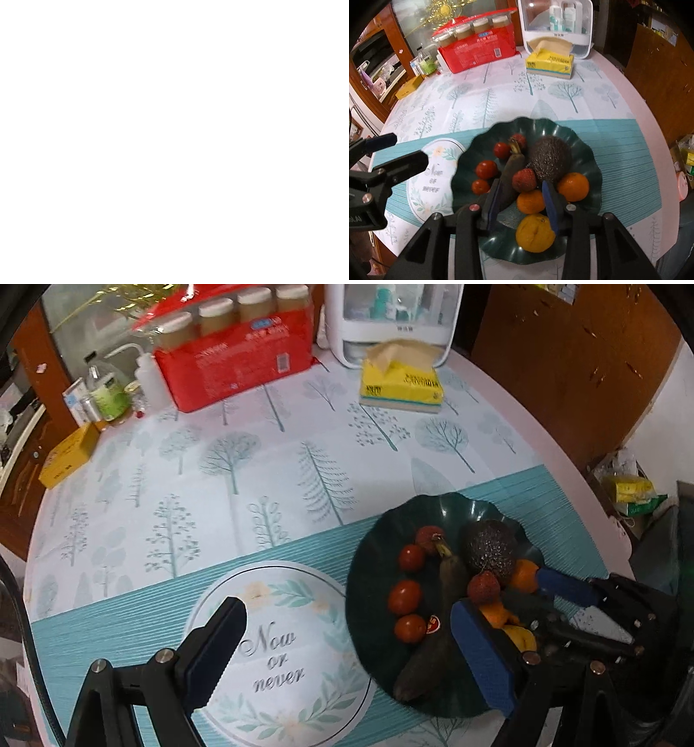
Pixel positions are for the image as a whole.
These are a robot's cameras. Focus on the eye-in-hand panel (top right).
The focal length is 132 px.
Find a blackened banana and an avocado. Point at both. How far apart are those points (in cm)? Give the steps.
Blackened banana: pixel (509, 172), depth ~ 17.7 cm
Avocado: pixel (550, 160), depth ~ 16.2 cm
Difference across the image ~ 5.5 cm
Depth difference = 17.7 - 16.2 = 1.5 cm
Straight-line distance = sqrt(difference across the image**2 + depth difference**2) = sqrt(5.5**2 + 1.5**2) = 5.7 cm
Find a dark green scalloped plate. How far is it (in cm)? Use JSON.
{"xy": [590, 151], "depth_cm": 18.7}
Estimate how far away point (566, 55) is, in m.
0.295
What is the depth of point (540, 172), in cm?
16.2
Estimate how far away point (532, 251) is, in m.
0.124
